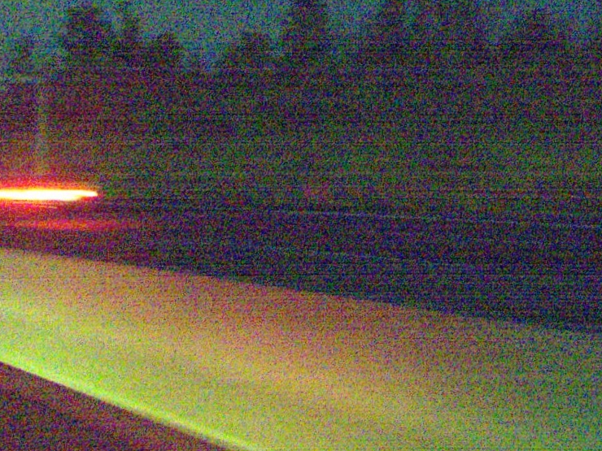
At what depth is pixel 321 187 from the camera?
31.8 m

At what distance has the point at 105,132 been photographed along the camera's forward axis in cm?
6363

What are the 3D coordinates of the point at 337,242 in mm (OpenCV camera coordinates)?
(772, 337, 16855)

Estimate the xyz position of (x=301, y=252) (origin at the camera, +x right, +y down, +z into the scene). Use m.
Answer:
(0.04, 0.46, 15.13)

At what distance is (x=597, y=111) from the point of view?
30.6 metres

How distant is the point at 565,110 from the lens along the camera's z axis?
105 ft

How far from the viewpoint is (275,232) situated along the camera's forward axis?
1995 cm

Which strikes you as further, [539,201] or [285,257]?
[539,201]

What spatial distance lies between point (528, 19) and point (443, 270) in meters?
44.8

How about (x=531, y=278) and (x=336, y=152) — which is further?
(x=336, y=152)

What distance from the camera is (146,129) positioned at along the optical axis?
5884cm

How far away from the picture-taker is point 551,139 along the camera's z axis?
30.5m

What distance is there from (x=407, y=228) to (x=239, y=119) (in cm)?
2911

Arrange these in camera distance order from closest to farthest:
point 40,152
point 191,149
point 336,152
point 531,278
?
point 531,278, point 336,152, point 191,149, point 40,152

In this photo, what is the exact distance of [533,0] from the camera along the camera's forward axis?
58.2 meters

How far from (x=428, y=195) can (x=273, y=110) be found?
21.2m

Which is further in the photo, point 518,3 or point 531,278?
point 518,3

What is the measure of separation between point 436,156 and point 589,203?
942 centimetres

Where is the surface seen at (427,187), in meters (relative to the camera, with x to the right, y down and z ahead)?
(5.09, -1.46, 32.26)

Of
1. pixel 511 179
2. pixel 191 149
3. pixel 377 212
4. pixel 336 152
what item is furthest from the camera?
pixel 191 149

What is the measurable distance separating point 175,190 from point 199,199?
1.74m

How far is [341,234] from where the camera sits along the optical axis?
18.9 metres

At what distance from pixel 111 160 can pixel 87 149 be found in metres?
6.05
